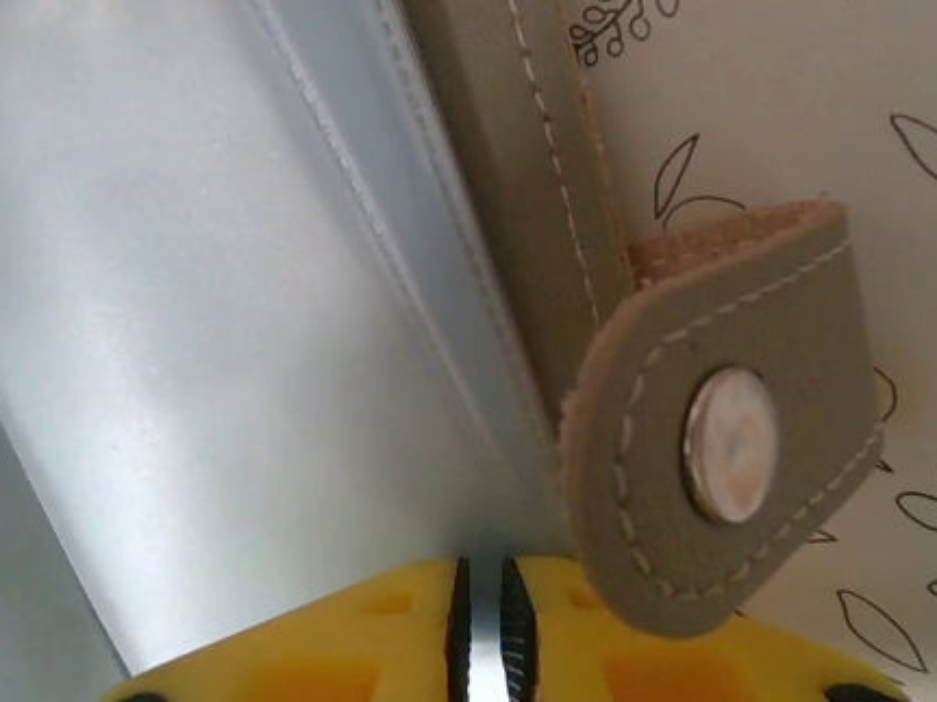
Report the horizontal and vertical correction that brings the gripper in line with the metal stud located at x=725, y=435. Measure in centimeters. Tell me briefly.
Move 1.6 cm right and 3.5 cm up.
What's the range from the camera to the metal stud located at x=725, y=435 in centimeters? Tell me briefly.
Roughly 6.1 cm.
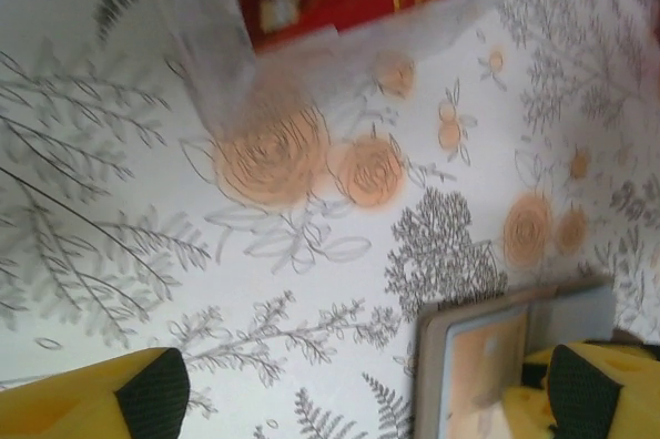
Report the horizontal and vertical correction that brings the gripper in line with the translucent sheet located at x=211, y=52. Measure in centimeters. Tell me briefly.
Move 4.6 cm left and 5.8 cm up.
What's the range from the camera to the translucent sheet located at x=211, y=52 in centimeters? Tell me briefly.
Roughly 12.8 cm.
